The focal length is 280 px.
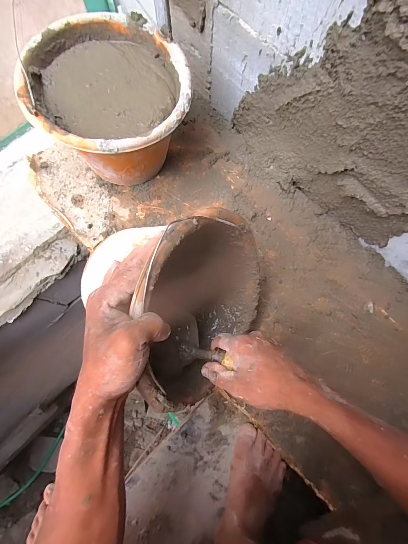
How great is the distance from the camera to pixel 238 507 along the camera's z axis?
43.3 centimetres

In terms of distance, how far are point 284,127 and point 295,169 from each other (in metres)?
0.08

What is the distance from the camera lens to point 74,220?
1.736 ft

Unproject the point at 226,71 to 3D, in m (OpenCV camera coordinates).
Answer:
(0.041, -0.373, 0.515)

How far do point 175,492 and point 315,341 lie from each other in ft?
1.19

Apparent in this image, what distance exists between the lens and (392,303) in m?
0.54

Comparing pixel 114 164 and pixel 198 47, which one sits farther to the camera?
pixel 198 47

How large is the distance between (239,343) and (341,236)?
36.7 centimetres

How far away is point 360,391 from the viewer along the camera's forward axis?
497mm

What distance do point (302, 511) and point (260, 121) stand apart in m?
0.69

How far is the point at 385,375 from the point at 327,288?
0.609ft

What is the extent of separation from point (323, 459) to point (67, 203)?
65.4cm

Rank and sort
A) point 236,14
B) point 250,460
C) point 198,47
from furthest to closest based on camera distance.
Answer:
point 198,47, point 250,460, point 236,14

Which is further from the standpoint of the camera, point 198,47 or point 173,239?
point 198,47

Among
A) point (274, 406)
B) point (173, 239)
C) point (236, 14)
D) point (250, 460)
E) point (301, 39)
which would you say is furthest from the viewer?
point (250, 460)

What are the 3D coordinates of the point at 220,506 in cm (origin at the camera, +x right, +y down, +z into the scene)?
(2.9, 40.7, 47.9)

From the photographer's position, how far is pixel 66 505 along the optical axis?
0.767ft

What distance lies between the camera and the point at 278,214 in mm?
561

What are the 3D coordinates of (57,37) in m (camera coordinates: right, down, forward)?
(-0.229, -0.366, 0.431)

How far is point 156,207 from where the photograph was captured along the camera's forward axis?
54.7 centimetres

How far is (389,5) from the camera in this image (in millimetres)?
265

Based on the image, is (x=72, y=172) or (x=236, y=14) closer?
(x=236, y=14)

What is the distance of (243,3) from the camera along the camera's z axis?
0.39m
